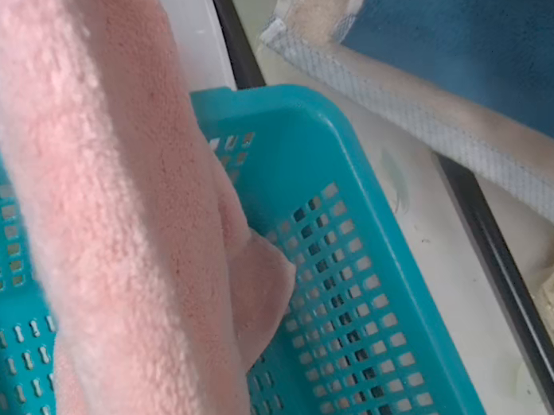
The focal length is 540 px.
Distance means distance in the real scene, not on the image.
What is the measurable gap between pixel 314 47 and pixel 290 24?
0.016 meters

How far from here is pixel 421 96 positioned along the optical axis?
0.302 meters

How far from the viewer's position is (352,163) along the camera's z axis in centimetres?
29.4

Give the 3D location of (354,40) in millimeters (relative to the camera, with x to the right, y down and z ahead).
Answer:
(34, -70, 267)

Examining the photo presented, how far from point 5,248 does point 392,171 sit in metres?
0.311

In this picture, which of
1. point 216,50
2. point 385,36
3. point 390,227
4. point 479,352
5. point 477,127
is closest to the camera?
point 385,36

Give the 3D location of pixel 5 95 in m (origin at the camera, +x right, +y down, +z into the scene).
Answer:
(-0.047, -0.018, 0.092)

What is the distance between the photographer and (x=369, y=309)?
0.968 ft

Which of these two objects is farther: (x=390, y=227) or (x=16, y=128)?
(x=390, y=227)

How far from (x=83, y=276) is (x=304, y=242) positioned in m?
0.236

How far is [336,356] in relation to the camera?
1.026 feet

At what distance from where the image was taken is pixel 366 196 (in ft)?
0.951

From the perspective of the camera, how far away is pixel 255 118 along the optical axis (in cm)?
28.0

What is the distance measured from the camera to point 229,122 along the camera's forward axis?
0.894 ft

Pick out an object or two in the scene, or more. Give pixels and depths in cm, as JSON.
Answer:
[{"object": "pink towel", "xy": [112, 211], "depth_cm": 9.1}]

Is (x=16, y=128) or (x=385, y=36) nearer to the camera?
(x=16, y=128)

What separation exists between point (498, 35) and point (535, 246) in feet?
0.913

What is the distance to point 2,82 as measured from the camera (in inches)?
3.62
